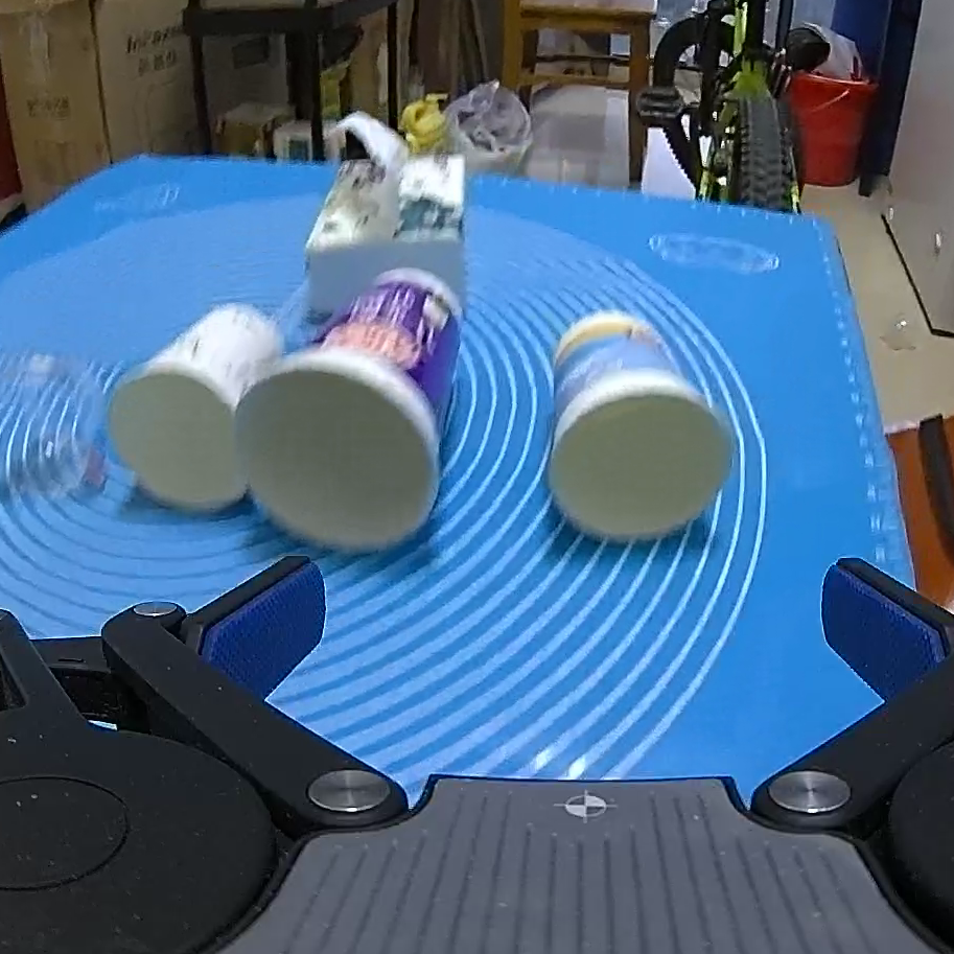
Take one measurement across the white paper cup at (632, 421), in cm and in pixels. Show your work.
Physical size ≈ 6.3 cm
Endpoints: (549, 485), (687, 381)
Size in pixels = √((687 − 549)² + (485 − 381)²) = 173 px
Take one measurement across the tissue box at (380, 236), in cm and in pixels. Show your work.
Physical size ≈ 8.7 cm
Endpoints: (307, 241), (463, 232)
Size in pixels = √((463 − 307)² + (241 − 232)²) = 156 px
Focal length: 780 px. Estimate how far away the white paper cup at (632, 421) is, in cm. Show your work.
Depth = focal length × physical size / size in pixels = 780 × 6.3 / 173 = 28.4 cm
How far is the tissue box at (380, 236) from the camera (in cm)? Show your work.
Depth = focal length × physical size / size in pixels = 780 × 8.7 / 156 = 43.5 cm
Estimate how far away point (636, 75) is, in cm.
184.3
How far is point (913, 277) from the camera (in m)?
1.551
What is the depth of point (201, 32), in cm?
78.0
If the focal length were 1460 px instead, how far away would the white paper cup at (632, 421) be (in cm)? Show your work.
Depth = focal length × physical size / size in pixels = 1460 × 6.3 / 173 = 53.2 cm
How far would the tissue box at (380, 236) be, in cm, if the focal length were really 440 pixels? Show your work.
Depth = focal length × physical size / size in pixels = 440 × 8.7 / 156 = 24.5 cm
